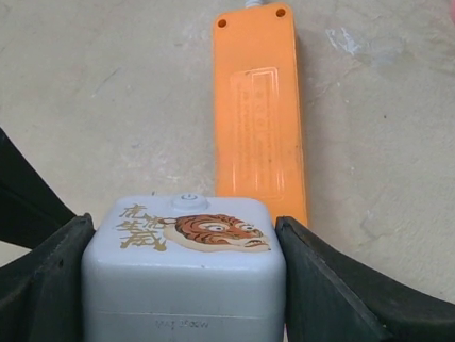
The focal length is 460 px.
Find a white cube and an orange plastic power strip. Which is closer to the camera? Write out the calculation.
White cube: pixel (184, 265), depth ≈ 11.9 cm
Orange plastic power strip: pixel (256, 65), depth ≈ 27.0 cm
Depths: 11.9 < 27.0
Closer to the camera: white cube
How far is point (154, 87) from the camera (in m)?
0.326
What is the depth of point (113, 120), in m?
0.331
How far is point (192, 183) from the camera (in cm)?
29.8
